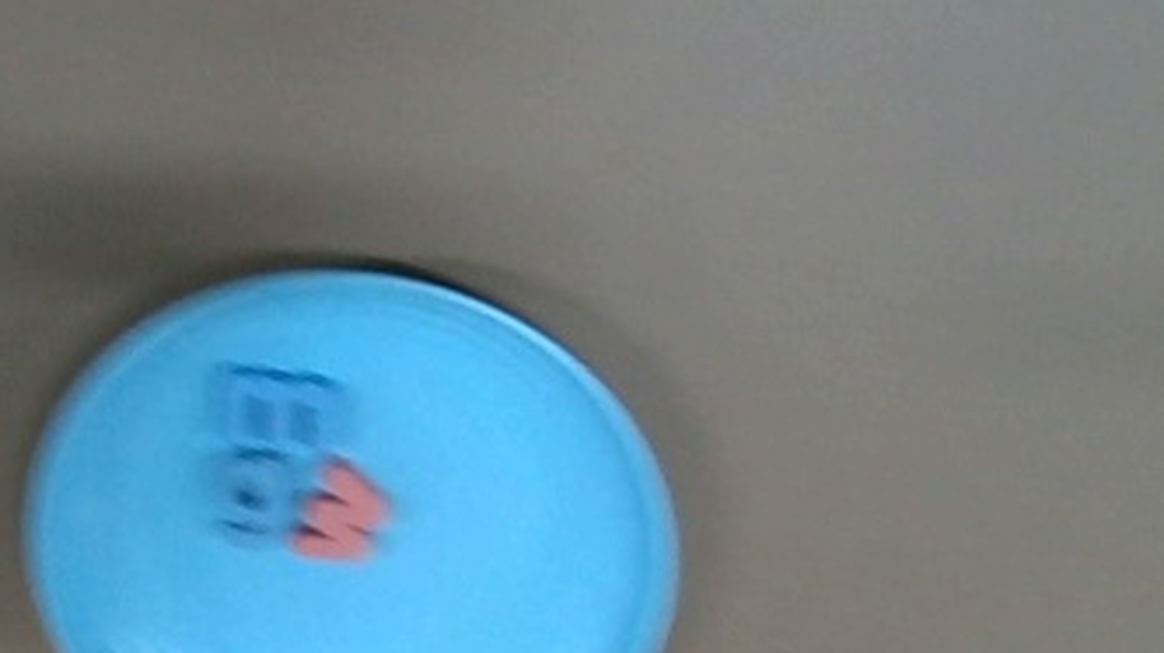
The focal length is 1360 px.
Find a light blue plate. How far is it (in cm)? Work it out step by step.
Position in the image: (351, 529)
Edge pixels: (29, 544), (672, 544)
Size in the image = 672 − 29 = 643 px
Real size ≈ 19.7 cm
Depth = focal length × real size ÷ size in the image = 1360 × 19.7 ÷ 643 = 41.7 cm
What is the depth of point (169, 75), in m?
0.39
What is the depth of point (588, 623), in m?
0.43
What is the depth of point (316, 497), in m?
0.43
